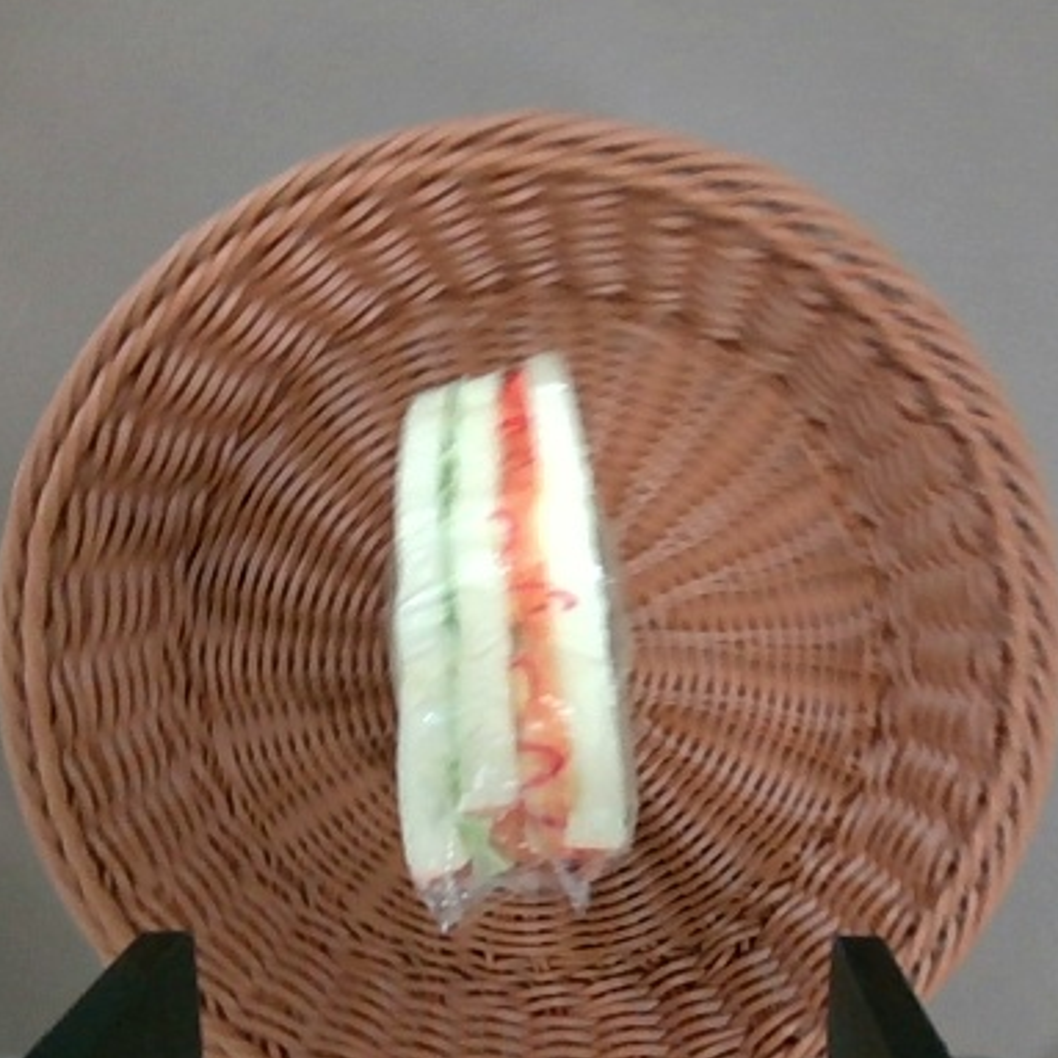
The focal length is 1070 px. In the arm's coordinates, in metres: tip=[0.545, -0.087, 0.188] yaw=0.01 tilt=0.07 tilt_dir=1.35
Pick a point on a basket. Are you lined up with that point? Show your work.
Basket: pixel (211, 343)
Going straight down, the gripper lands at: (536, 832)
Gap right in the image ≈ -0.091 m
Gap up in the image ≈ 0.113 m
Image right, in the arm's axes = (cos(yaw), sin(yaw)) = (cos(0.01), sin(0.01)) = (1.000, 0.010)
Image up, in the arm's axes = (-sin(yaw), cos(yaw)) = (-0.010, 1.000)
Move = gap right · image right + gap up · image up = -0.091 · (1.000, 0.010) + 0.113 · (-0.010, 1.000) = (-0.092, 0.112) m
Target = tip + move = (0.545, -0.087) + (-0.092, 0.112) = (0.453, 0.025) m
Distance to move = √((-0.092)² + 0.112²) = 0.145 m
Lined up (within 0.02 m)? 0.145 ≥ 0.02, so no
